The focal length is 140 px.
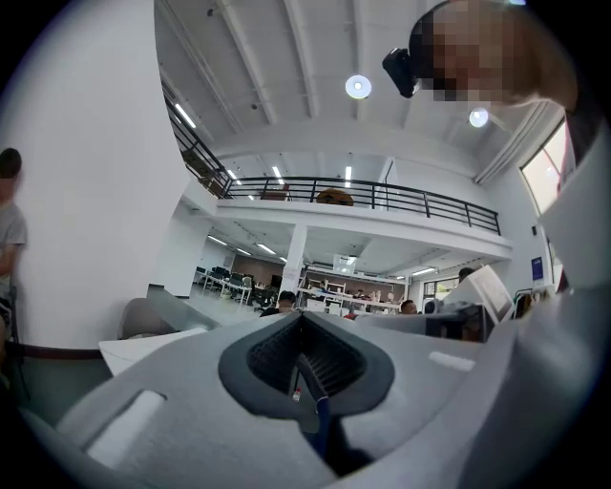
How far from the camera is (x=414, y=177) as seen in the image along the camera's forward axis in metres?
3.105

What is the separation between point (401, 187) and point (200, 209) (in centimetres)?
478.6

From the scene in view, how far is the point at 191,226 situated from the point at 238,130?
403.5 cm

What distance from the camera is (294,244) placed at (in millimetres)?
2703

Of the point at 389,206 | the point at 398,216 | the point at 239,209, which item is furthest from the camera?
the point at 239,209

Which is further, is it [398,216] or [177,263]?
[177,263]

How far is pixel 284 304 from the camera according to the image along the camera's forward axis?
160.7 cm

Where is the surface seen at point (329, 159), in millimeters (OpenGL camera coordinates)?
(1033, 3262, -5125)

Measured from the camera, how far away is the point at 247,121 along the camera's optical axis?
4.178 metres

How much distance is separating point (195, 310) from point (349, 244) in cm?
428.5

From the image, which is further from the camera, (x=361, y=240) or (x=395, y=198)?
(x=361, y=240)

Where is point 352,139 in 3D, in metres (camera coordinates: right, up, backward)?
(1.459, 3.064, -3.607)

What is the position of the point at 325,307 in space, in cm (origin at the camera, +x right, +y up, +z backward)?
(38.0, -111.8, -238.7)

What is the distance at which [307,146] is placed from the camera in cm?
383.9

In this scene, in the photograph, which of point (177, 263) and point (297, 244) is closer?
point (297, 244)

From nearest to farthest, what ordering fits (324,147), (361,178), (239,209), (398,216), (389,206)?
1. (398,216)
2. (389,206)
3. (239,209)
4. (324,147)
5. (361,178)

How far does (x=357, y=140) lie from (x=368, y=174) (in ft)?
6.362

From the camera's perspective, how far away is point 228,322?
320.0 cm

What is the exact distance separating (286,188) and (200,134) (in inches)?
197.71

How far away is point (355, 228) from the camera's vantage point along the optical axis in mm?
2564

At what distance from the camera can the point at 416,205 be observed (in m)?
2.764

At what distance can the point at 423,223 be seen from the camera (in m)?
2.280

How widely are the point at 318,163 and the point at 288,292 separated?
5478 millimetres
